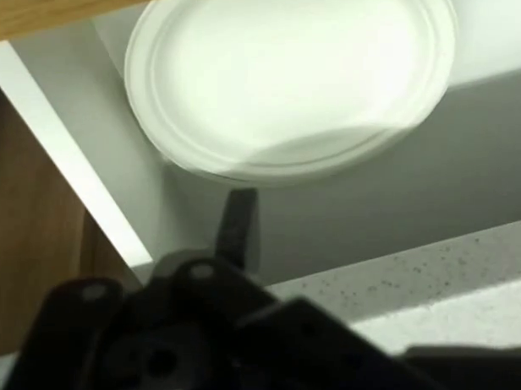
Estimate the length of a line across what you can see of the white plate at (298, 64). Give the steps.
Real size ~ 18.3 cm
Opposite edges: (134, 115), (455, 27)
Size in the image = sqrt((455 - 134)**2 + (115 - 27)**2) = 333 px
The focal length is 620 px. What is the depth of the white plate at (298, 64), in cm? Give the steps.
Depth = focal length * real size / size in the image = 620 * 18.3 / 333 = 34.1 cm
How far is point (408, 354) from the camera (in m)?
0.097
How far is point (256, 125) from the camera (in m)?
0.374
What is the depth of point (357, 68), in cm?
35.5
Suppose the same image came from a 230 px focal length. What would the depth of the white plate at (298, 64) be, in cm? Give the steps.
Depth = focal length * real size / size in the image = 230 * 18.3 / 333 = 12.6 cm
